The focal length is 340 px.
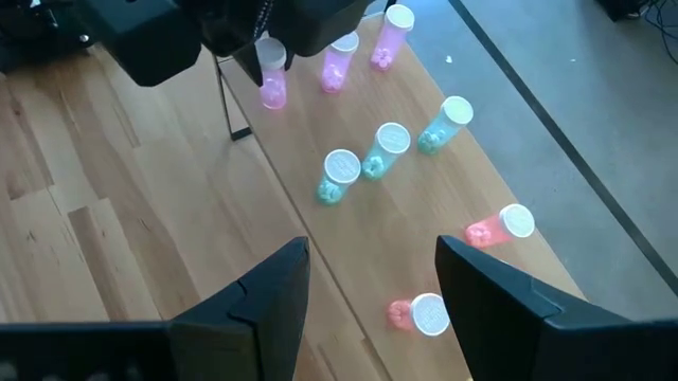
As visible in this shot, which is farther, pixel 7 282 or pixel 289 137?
pixel 7 282

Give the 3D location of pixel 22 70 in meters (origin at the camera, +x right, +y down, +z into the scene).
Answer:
(-0.408, -0.152, 0.429)

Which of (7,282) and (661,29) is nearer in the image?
(7,282)

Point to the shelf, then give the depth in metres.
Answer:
[350,243], 0.291 metres

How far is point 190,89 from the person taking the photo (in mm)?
468

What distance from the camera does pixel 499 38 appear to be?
6.094 feet

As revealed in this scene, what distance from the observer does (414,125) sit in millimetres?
346

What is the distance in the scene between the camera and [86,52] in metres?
0.454

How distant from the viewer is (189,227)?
16.10 inches

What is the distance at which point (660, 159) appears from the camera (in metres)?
1.813

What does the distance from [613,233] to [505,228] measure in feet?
5.756

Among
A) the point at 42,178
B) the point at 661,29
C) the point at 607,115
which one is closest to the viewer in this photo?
the point at 42,178

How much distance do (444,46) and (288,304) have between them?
6.291 ft

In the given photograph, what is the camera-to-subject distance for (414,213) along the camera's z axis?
31.2 cm

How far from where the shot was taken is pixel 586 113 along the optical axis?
5.933ft

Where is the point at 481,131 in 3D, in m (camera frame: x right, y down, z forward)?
(0.639, -0.279, 1.619)

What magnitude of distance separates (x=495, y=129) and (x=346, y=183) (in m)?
1.596

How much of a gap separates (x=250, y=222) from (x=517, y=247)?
0.299 meters
